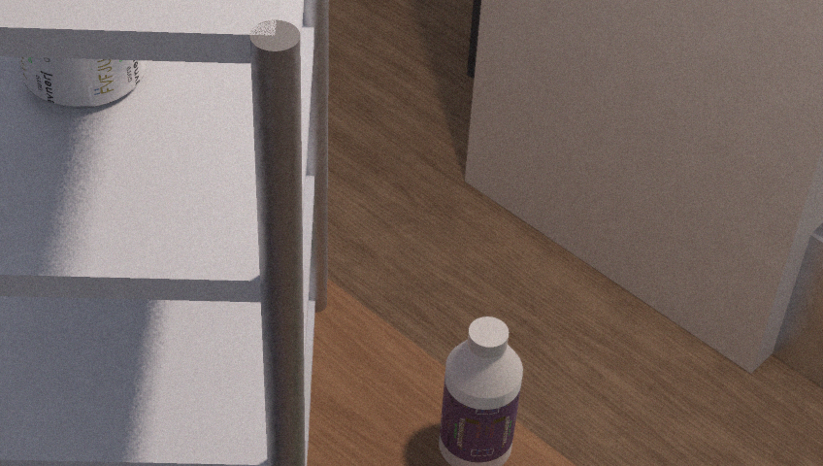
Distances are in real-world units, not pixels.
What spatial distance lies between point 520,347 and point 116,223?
1.729 metres

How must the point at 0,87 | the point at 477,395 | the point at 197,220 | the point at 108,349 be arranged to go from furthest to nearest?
the point at 477,395 → the point at 108,349 → the point at 0,87 → the point at 197,220

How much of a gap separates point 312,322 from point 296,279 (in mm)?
583

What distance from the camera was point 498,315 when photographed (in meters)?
2.481

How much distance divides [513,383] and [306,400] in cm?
18.6

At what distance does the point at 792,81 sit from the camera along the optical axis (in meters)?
2.047

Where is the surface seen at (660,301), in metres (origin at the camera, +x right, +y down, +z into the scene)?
(0.406, 0.112, 2.480)

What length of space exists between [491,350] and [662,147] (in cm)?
123.0

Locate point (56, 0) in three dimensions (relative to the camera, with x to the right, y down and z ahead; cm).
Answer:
(-14.7, -9.6, 62.9)

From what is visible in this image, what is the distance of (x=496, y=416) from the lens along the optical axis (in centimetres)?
115.9

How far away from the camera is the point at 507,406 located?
3.794 feet

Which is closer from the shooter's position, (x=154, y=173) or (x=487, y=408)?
(x=154, y=173)

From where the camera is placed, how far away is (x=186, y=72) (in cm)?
83.0

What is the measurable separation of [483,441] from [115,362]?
0.389 m

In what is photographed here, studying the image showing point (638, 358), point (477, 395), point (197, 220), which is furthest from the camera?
point (638, 358)

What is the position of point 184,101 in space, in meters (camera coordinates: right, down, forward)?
(-0.121, -0.070, 0.813)

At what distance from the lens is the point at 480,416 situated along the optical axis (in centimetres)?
115.6

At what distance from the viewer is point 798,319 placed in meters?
2.360

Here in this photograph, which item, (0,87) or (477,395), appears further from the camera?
(477,395)

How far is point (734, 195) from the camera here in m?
2.236

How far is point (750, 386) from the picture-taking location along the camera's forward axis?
7.866ft

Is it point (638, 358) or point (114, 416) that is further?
point (638, 358)

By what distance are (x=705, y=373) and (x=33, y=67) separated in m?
1.781
